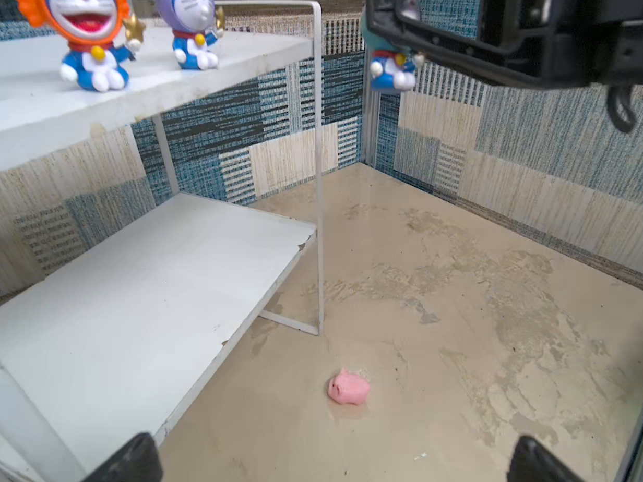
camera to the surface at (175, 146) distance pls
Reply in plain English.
It's 0.66m away.
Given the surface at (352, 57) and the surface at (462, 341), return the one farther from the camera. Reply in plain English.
The surface at (352, 57) is the farther one.
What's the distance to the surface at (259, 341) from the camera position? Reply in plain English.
Approximately 0.48m.
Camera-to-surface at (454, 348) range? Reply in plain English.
Somewhere near 0.46m.
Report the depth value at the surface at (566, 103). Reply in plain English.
0.60m from the camera.
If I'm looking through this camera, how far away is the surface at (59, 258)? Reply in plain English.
The depth is 0.61m.
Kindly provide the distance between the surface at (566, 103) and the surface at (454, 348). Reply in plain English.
Close to 0.46m.
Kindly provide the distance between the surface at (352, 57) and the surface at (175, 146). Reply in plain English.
Roughly 0.46m in a straight line.
